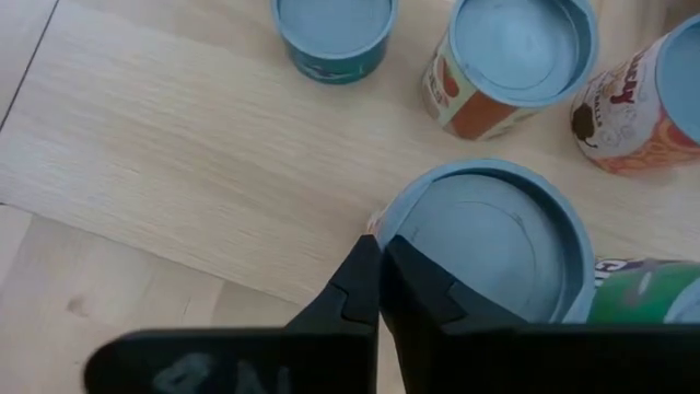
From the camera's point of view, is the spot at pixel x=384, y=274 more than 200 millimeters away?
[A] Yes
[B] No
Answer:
B
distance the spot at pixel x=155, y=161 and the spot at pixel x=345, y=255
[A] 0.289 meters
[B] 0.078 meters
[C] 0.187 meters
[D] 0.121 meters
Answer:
D
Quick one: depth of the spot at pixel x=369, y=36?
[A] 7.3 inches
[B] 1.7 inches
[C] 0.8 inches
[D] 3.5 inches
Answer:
A
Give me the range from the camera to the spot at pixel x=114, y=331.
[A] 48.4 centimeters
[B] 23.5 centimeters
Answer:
B
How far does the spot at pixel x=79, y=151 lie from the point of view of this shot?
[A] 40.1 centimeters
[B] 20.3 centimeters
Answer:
B
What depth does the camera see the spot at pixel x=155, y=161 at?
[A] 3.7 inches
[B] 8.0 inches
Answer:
B
